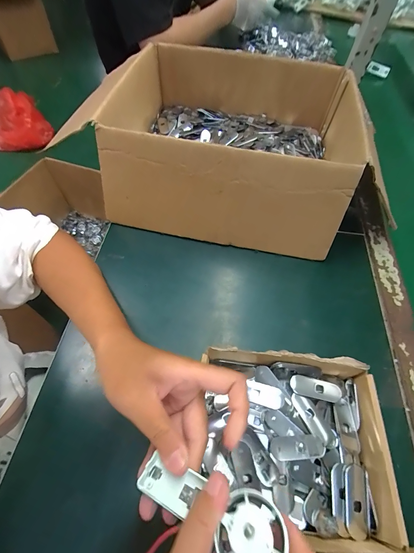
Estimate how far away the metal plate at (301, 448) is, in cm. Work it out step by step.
Endpoints: (269, 450), (324, 446)
True span ≈ 5.1 cm
Span in the image = sqrt((324 - 269)^2 + (450 - 446)^2) = 55 px
Focal length ≈ 270 px
Distance from the camera = focal length * true span / span in the image = 270 * 5.1 / 55 = 25.0 cm
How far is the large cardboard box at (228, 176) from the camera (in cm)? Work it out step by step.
Endpoints: (46, 147), (389, 205)
True span ≈ 59.7 cm
Span in the image = sqrt((389 - 46)^2 + (205 - 147)^2) = 348 px
Distance from the camera = focal length * true span / span in the image = 270 * 59.7 / 348 = 46.3 cm
